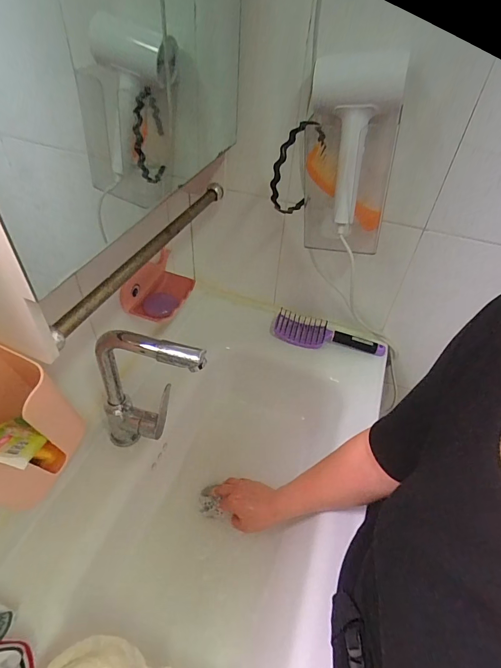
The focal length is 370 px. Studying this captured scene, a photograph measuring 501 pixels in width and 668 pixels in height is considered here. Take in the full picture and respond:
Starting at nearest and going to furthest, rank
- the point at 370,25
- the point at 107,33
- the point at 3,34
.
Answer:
1. the point at 370,25
2. the point at 107,33
3. the point at 3,34

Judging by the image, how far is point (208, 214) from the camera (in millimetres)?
762

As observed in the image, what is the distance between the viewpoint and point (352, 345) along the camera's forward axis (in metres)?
0.795

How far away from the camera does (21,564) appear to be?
48.4cm

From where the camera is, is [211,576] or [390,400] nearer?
[211,576]

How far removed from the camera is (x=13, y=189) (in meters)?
0.910

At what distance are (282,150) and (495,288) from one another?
1.465ft

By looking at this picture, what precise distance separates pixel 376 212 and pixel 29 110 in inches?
29.82

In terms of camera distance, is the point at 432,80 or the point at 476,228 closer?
the point at 432,80

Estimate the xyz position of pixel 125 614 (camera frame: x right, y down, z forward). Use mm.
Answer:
(-173, 389, 510)

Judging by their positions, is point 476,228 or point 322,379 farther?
point 322,379

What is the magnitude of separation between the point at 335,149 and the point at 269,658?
0.744 m

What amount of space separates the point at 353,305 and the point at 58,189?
0.745 m

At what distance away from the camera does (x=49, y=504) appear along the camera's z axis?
536mm

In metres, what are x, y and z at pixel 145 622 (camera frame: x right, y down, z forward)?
(-0.147, 0.401, 0.511)

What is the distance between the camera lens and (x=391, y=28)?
42.7cm

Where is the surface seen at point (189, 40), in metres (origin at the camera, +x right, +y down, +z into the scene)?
(-0.116, -0.559, 0.701)

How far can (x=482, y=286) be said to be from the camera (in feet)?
2.174

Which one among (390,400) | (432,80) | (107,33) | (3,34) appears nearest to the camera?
(432,80)

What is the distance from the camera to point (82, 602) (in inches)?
19.55

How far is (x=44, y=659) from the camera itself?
1.427 feet

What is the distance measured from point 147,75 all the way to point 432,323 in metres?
0.708

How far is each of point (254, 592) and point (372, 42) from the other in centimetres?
78.1
